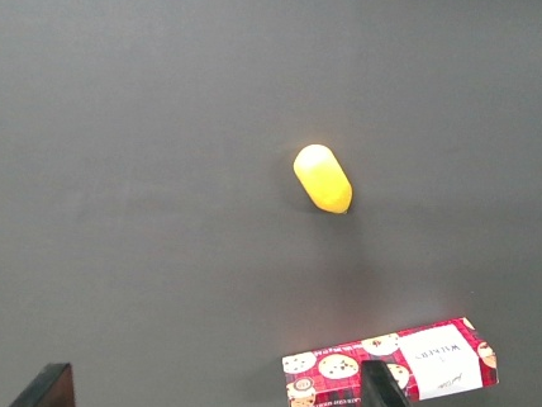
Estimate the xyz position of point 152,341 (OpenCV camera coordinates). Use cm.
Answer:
(-15.1, 17.6, 61.8)

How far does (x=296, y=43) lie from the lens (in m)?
0.55

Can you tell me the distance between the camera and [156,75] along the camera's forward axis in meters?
0.55

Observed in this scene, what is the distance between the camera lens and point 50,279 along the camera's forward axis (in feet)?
1.95

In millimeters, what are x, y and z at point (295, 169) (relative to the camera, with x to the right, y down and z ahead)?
(28, -39, 564)

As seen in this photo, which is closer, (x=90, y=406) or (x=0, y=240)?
(x=0, y=240)

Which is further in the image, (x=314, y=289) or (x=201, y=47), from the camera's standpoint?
(x=314, y=289)

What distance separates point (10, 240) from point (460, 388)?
21.75 inches

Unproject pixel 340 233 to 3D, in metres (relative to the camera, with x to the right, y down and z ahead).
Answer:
(0.083, 0.037, 0.598)

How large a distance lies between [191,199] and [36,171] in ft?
0.61

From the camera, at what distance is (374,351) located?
0.63 meters

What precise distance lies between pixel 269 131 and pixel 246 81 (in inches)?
2.41

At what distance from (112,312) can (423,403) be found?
0.45 metres

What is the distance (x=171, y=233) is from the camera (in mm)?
589

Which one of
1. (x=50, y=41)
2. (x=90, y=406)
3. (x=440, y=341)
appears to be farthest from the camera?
(x=90, y=406)

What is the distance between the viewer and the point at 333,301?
615mm

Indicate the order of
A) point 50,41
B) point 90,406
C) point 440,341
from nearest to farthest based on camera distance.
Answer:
1. point 50,41
2. point 440,341
3. point 90,406

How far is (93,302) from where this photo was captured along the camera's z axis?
60.3 cm

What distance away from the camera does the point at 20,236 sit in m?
0.58

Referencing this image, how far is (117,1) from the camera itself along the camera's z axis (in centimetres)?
52.6

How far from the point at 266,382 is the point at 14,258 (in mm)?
353

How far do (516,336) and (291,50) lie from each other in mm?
456

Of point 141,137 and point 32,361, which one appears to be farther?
point 32,361
